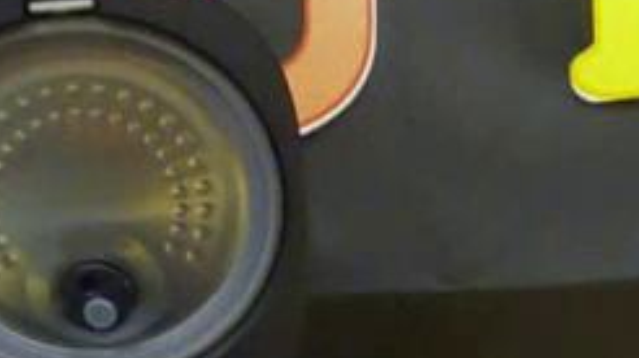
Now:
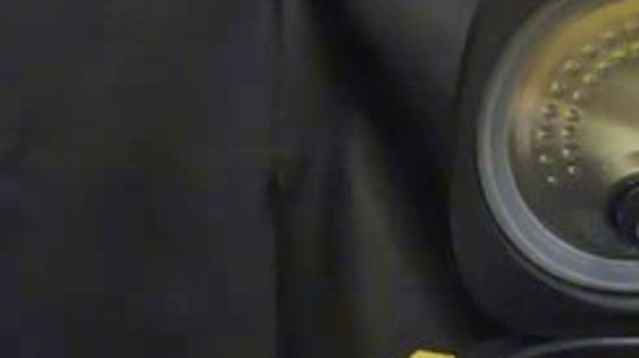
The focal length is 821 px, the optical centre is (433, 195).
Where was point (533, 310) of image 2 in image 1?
out of view
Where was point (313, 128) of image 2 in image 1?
out of view
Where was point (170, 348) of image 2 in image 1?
out of view
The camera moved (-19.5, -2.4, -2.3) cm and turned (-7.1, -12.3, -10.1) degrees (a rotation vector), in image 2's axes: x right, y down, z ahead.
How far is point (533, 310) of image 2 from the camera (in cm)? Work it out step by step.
Same point in image 1: out of view, so can't triangulate
Depth by eye ≈ 43.0 cm
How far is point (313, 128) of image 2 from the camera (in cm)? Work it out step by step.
Same point in image 1: out of view, so can't triangulate
Depth by eye ≈ 90.1 cm
